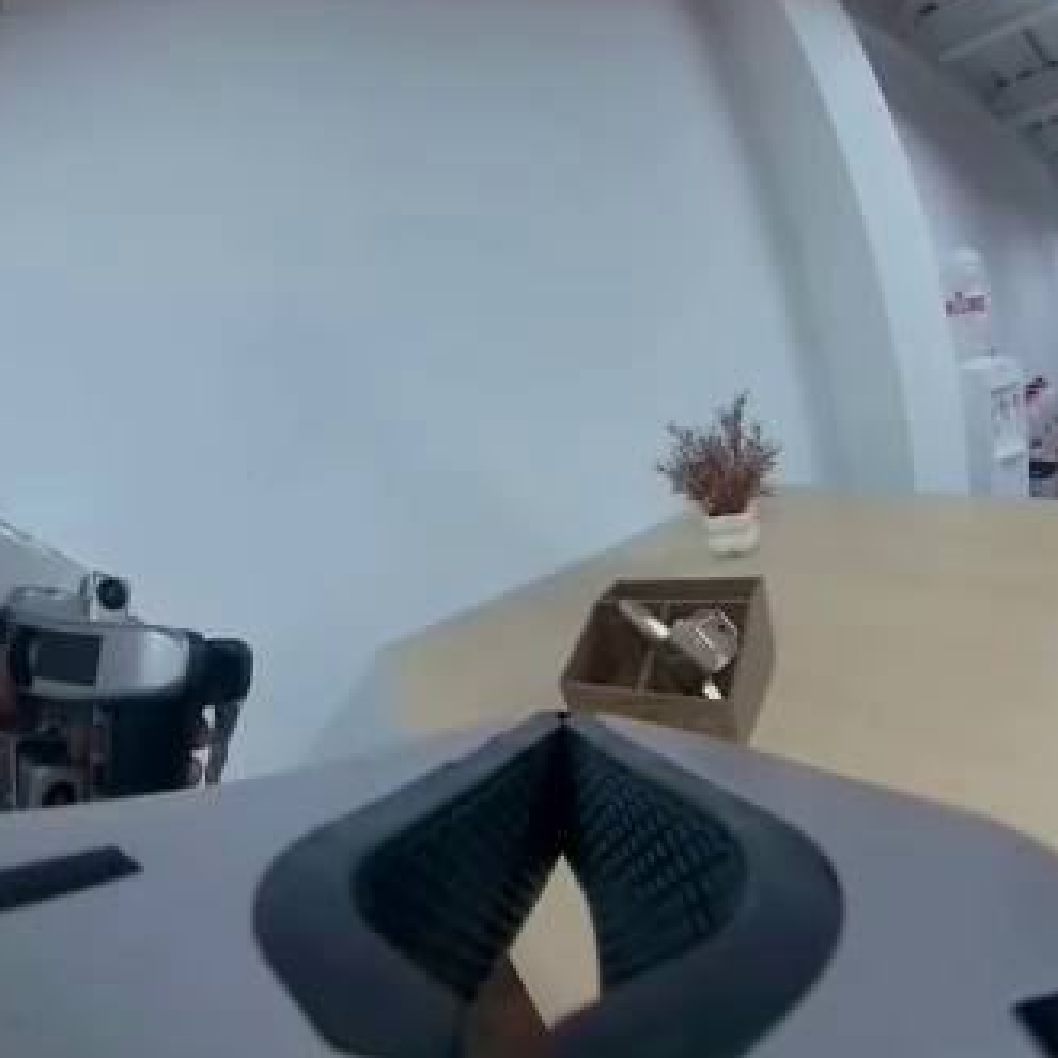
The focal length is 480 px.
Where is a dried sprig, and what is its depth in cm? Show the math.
Pixel: (719, 463)
Edges: (674, 488), (764, 432)
Span in pixels = sqrt((764 - 674)^2 + (488 - 432)^2) = 106 px
Physical span ≈ 18.2 cm
Depth = focal length * physical span / span in pixels = 480 * 18.2 / 106 = 82.4 cm
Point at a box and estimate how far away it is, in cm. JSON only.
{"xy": [620, 674], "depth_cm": 55.4}
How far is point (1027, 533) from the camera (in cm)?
56.0
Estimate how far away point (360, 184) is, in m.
0.801
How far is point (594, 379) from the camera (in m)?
1.044
